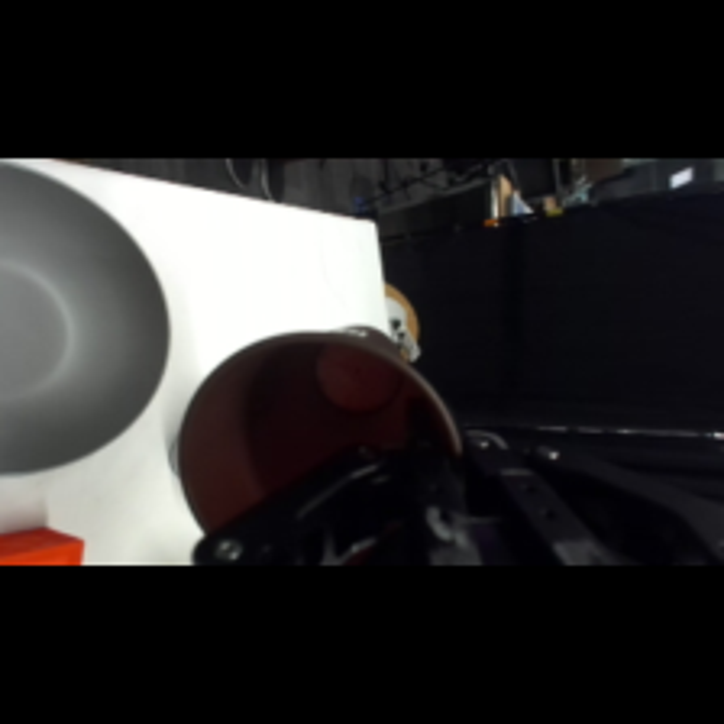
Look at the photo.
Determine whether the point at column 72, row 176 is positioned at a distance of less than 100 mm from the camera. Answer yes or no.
no

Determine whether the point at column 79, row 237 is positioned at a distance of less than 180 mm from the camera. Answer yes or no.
no

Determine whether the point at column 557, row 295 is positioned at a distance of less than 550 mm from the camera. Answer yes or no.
no

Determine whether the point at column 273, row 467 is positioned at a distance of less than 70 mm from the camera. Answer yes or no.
no

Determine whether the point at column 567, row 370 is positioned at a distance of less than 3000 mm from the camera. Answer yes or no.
yes

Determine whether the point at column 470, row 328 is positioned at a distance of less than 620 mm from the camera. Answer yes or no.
no

